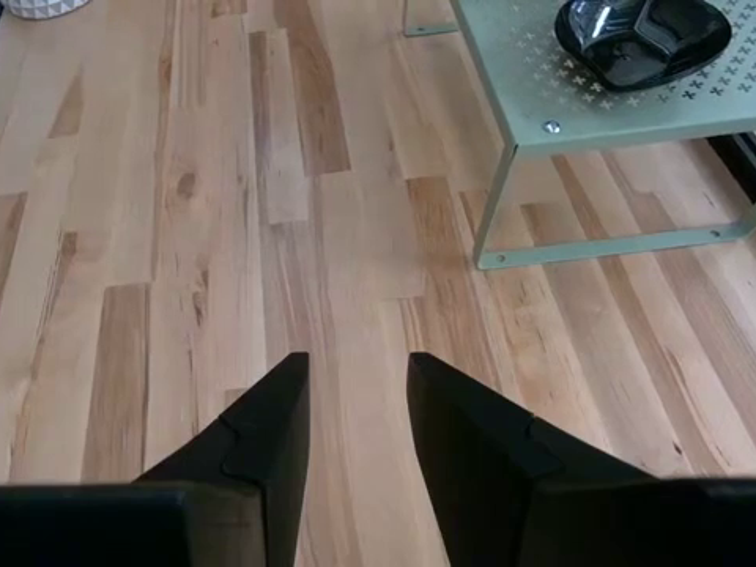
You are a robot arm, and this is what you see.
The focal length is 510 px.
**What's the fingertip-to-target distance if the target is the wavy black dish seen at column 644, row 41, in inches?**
11.6

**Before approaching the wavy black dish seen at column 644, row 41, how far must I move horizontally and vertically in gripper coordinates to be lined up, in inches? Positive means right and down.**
(6.9, -3.3)

